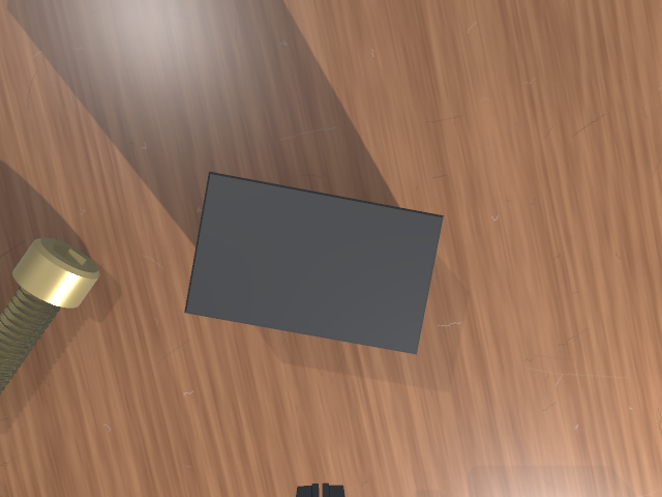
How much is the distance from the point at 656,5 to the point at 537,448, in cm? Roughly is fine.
The real-world distance between the point at 656,5 and the point at 537,448 is approximately 22 cm.

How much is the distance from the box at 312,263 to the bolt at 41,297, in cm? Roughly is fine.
The real-world distance between the box at 312,263 and the bolt at 41,297 is approximately 13 cm.

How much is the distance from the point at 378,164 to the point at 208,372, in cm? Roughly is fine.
The real-world distance between the point at 378,164 and the point at 208,372 is approximately 13 cm.

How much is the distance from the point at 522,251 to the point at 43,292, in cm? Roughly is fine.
The real-world distance between the point at 522,251 and the point at 43,292 is approximately 22 cm.

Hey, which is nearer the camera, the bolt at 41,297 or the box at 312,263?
Weighing the bolt at 41,297 against the box at 312,263 for camera distance, the nearer is the box.

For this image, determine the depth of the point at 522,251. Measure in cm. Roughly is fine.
The range from the camera to the point at 522,251 is 26 cm.

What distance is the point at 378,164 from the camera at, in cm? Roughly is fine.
In this image, the depth of the point at 378,164 is roughly 25 cm.

